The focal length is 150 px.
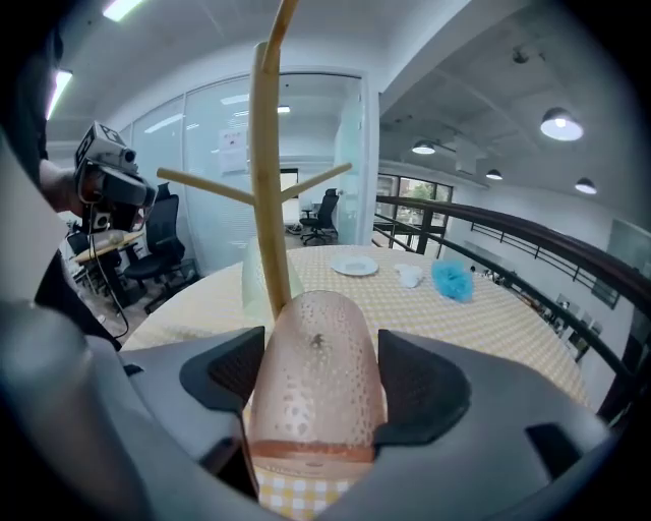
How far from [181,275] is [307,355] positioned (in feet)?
7.643

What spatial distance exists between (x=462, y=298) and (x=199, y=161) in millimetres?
2277

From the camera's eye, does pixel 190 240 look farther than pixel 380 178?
No

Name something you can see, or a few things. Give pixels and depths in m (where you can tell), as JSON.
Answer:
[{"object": "cup", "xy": [315, 407]}, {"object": "mug tree", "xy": [267, 203], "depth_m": 0.099}]

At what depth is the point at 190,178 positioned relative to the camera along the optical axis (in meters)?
0.074

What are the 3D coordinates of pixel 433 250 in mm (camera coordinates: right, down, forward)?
(4657, -235, 5606)

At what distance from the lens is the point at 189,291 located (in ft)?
1.091

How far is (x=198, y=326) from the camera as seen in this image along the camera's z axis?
0.236m

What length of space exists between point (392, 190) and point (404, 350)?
595.6cm

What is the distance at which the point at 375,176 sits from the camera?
4.823 feet

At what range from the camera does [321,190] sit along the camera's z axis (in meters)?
4.309

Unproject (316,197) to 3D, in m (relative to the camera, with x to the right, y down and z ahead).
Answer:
(-0.161, -1.738, 4.395)

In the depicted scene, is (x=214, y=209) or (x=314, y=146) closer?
(x=214, y=209)

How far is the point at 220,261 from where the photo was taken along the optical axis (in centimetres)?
174.2

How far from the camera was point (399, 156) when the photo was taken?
12.468ft

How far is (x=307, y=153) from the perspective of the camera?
3.731 metres

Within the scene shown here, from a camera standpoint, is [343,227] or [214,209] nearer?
[214,209]

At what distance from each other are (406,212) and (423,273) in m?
5.727
